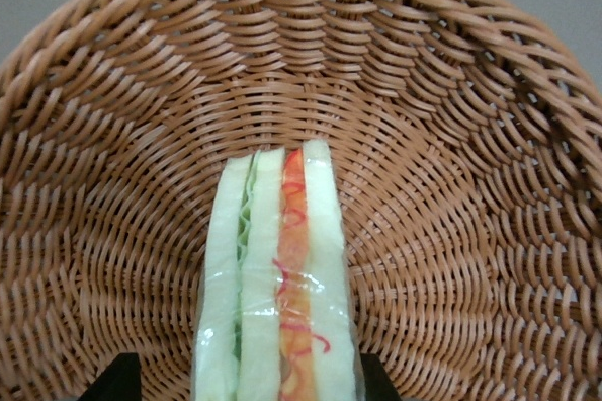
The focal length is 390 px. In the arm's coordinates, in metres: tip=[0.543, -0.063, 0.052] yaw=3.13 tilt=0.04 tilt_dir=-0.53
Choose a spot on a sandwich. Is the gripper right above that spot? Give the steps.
Sandwich: at (275, 322)
Spot straight below the gripper: (251, 361)
Gap right in the image ~ 0.012 m
Gap up in the image ~ 0.031 m
Image right, in the arm's axes = (cos(yaw), sin(yaw)) = (cos(3.13), sin(3.13)) = (-1.000, 0.012)
Image up, in the arm's axes = (-sin(yaw), cos(yaw)) = (-0.012, -1.000)
Move = gap right * image right + gap up * image up = 0.012 * (-1.000, 0.012) + 0.031 * (-0.012, -1.000) = (-0.012, -0.031) m
New position = tip + move = (0.543, -0.063) + (-0.012, -0.031) = (0.531, -0.094) m
Length of the move = sqrt((-0.012)**2 + (-0.031)**2) = 0.033 m
Lined up (within 0.02 m)? 0.033 >= 0.02, so no
